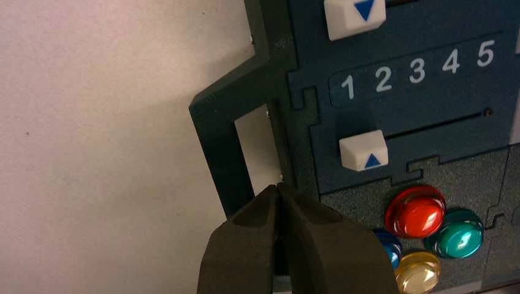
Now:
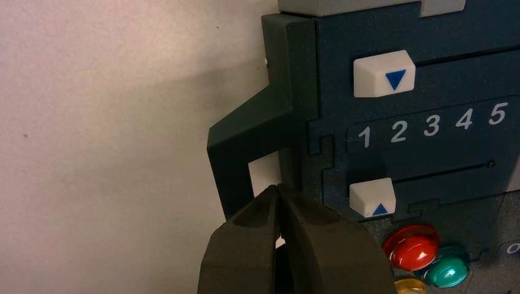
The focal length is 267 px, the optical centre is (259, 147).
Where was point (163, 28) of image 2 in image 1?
[151, 17]
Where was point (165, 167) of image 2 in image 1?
[162, 159]
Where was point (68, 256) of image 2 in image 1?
[73, 260]
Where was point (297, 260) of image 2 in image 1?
on the gripper
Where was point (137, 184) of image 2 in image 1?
[137, 178]
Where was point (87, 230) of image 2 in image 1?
[90, 230]
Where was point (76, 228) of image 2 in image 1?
[79, 229]
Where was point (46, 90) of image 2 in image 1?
[46, 86]
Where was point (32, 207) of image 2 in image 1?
[37, 208]
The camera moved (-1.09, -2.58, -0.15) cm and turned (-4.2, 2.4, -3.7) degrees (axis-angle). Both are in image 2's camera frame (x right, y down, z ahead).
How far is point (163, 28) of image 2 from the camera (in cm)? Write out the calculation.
Match in image 1: (151, 17)
Lens distortion: small
With the camera's turn undone = (151, 17) rotated by (4.2, -2.4, 3.7) degrees = (143, -18)
Shift in y = -18 − 28 = -46 px
Pixels from centre = -18 − 147 = -165 px
Depth = (focal length × move down − pixels from centre × move ahead) / shift = (267 × (-2.58) − (-165) × (-0.15)) / (-46) = (-688.86 − 24.75) / (-46) = -713.61 / (-46) = 15.5 cm
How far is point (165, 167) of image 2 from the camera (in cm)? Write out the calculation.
Match in image 1: (162, 159)
Lens distortion: small
With the camera's turn undone = (162, 159) rotated by (4.2, -2.4, 3.7) degrees = (149, 133)
Shift in y = 133 − 167 = -34 px
Pixels from centre = 133 − 147 = -14 px
Depth = (focal length × move down − pixels from centre × move ahead) / shift = (267 × (-2.58) − (-14) × (-0.15)) / (-34) = (-688.86 − 2.1) / (-34) = -690.96 / (-34) = 20.3 cm
